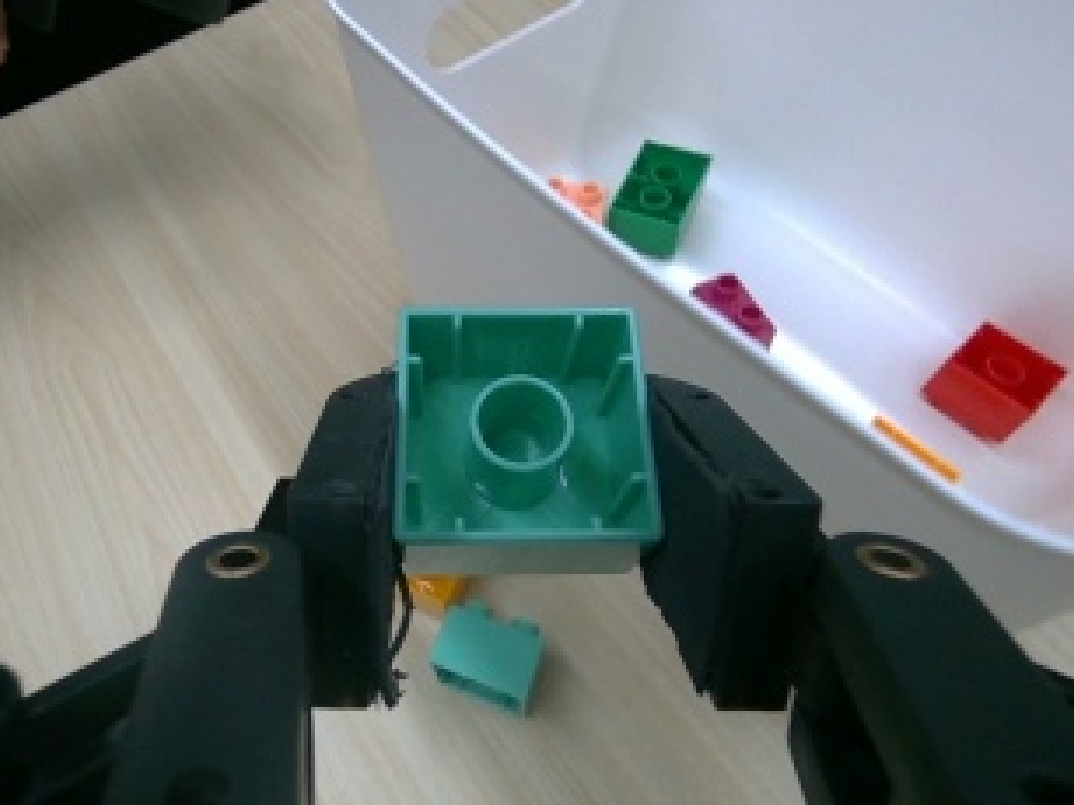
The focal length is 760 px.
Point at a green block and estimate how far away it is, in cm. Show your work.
Position in the image: (526, 477)
Opposite edges: (528, 309), (528, 572)
Span in the image = 572 - 309 = 263 px
Real span: about 3.4 cm
Depth = focal length * real span / span in the image = 760 * 3.4 / 263 = 9.8 cm
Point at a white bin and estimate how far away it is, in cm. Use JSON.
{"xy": [939, 113], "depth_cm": 26.9}
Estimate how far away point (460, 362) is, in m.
0.106
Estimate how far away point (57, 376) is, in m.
0.341
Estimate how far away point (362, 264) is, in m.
0.361
